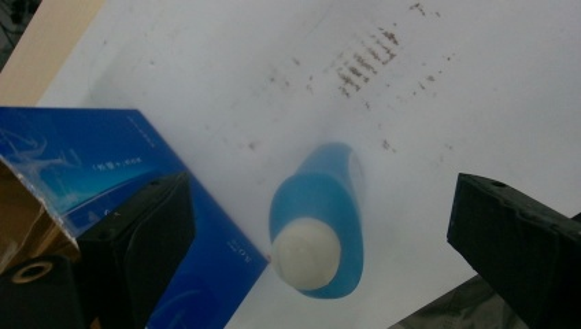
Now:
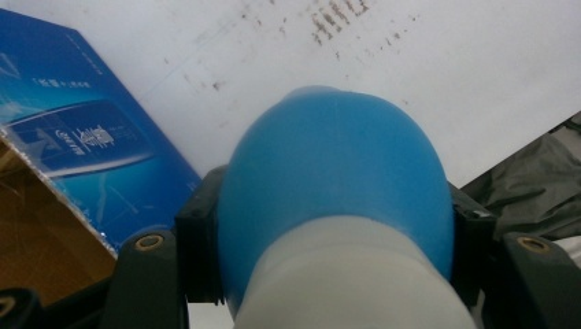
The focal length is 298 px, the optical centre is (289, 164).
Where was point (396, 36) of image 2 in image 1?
[430, 79]
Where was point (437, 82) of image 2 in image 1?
[487, 122]
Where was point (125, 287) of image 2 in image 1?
on the gripper
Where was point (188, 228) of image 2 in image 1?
on the gripper
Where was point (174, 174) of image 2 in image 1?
[215, 234]
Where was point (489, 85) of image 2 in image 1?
[558, 119]
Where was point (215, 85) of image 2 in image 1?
[251, 145]
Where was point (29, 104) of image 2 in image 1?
[86, 191]
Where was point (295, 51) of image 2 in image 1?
[323, 106]
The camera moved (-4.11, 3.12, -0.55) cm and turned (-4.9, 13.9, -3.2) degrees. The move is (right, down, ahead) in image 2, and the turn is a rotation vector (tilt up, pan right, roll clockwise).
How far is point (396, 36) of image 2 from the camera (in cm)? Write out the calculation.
In image 1: (430, 79)
Lens distortion: small
Without the rotation = (430, 79) rotated by (4.9, -13.9, 3.2) degrees = (356, 64)
Disparity in x = 356 - 396 = -40 px
Pixels from centre = 356 - 289 = 67 px
Depth = (focal length * move right - pixels from centre * move ahead) / disparity = (298 * (-4.11) - 67 * (-0.55)) / (-40) = (-1224.78 - (-36.85)) / (-40) = -1187.93 / (-40) = 29.7 cm
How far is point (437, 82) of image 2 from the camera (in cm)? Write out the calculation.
In image 1: (487, 122)
Lens distortion: small
Without the rotation = (487, 122) rotated by (4.9, -13.9, 3.2) degrees = (400, 110)
Disparity in x = 400 - 437 = -37 px
Pixels from centre = 400 - 289 = 111 px
Depth = (focal length * move right - pixels from centre * move ahead) / disparity = (298 * (-4.11) - 111 * (-0.55)) / (-37) = (-1224.78 - (-61.05)) / (-37) = -1163.73 / (-37) = 31.5 cm
